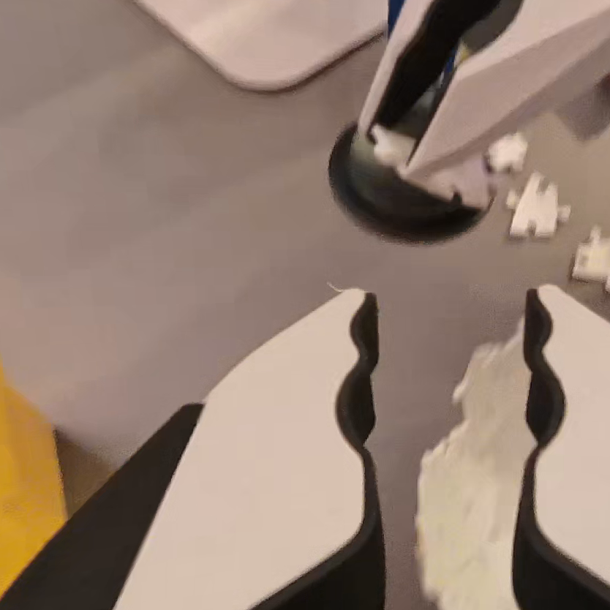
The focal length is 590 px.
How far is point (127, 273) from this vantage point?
30.8 cm

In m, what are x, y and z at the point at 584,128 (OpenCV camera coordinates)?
(0.084, -0.053, 0.164)

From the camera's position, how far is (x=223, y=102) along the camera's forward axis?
35.6cm

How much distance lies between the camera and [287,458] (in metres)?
0.084

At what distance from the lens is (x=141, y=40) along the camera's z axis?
0.381 m

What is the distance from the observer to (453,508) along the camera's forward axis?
0.650 ft

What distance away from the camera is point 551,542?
6.3cm

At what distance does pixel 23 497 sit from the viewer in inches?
8.40

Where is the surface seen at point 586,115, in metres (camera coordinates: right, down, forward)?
(0.083, -0.056, 0.160)

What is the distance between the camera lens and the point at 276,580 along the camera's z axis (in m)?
0.067

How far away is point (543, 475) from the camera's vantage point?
7.2 cm

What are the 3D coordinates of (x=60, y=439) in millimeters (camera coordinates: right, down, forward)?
(-94, 57, 272)
